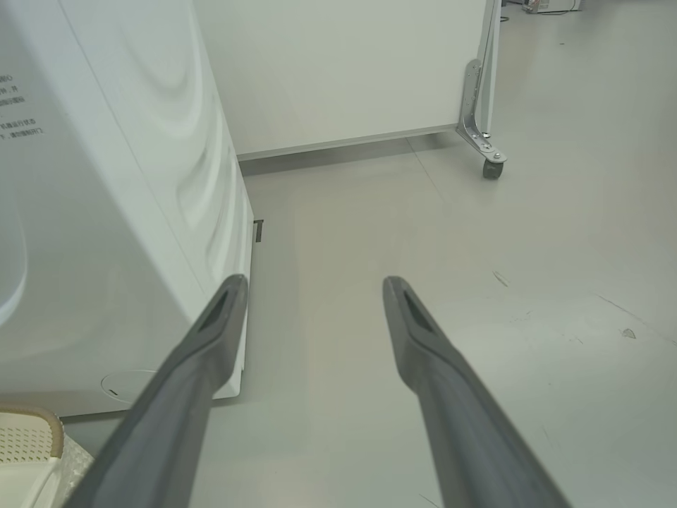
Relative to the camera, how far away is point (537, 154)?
0.900 metres

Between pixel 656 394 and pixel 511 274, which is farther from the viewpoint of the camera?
pixel 511 274

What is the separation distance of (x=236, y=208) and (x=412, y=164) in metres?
0.506

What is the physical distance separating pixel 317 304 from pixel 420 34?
23.68 inches

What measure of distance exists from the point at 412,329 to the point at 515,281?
0.590m

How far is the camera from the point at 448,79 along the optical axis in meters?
0.820

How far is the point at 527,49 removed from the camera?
1.537 meters

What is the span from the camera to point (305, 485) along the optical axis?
0.397 m

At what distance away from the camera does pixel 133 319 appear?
0.308 m

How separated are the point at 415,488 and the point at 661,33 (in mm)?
2205

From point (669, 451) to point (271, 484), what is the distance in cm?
45.5

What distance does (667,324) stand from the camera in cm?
53.4

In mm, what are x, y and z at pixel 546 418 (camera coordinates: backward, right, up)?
(-448, 254, -202)

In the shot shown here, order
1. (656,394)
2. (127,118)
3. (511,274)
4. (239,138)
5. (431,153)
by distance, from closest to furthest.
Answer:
(127,118)
(656,394)
(511,274)
(239,138)
(431,153)

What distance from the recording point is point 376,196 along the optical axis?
0.813 meters

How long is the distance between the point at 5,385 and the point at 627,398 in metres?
0.750

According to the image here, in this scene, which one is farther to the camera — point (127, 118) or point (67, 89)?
point (127, 118)

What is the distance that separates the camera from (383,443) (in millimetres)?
430

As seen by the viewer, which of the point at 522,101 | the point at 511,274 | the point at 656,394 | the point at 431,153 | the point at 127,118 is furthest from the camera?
the point at 522,101

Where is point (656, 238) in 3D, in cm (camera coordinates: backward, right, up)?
(-66.3, 56.8, 2.7)

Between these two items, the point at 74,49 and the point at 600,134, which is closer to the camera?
the point at 74,49

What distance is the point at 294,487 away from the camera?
0.395m

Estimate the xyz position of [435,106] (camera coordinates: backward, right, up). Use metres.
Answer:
(-0.858, 0.231, 0.352)
